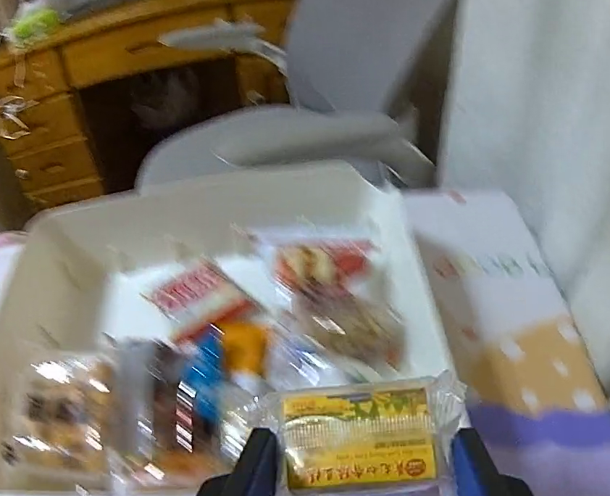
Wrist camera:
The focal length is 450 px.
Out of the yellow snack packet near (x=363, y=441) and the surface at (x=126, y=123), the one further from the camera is the surface at (x=126, y=123).
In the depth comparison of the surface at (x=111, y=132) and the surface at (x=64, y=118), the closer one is the surface at (x=64, y=118).
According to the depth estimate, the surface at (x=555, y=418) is 10.8 inches from the camera.
